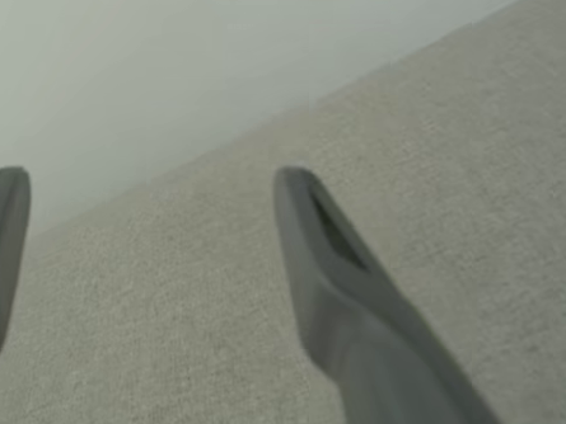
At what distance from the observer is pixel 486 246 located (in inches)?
11.47

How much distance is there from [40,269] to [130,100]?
24.7 centimetres

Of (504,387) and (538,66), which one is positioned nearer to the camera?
(504,387)

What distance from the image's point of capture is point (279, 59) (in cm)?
63.0

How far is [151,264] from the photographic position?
0.38 meters

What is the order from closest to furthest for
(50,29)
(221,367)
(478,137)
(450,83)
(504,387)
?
(504,387), (221,367), (478,137), (450,83), (50,29)

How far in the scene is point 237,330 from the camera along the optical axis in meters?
0.31

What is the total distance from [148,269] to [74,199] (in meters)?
0.34

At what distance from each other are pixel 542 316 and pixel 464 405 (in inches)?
7.77

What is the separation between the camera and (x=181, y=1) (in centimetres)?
57.9

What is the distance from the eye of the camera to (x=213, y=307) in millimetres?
327

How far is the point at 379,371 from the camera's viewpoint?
0.261 feet

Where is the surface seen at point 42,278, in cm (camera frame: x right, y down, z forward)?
(-17.0, 4.9, 42.4)

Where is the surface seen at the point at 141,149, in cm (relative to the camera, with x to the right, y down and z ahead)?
(-15.3, -6.8, 66.0)

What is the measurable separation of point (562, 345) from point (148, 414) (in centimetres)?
17.1

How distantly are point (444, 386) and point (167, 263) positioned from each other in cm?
31.0

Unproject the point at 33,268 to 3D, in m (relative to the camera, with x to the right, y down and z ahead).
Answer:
(-0.187, 0.045, 0.447)

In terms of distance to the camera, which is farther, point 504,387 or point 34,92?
point 34,92

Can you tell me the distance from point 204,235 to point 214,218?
0.01 m

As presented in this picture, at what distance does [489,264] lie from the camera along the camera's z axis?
0.28m

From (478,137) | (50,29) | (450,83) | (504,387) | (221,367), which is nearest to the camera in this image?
(504,387)

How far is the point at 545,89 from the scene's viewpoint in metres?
0.36

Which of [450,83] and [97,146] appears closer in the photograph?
[450,83]
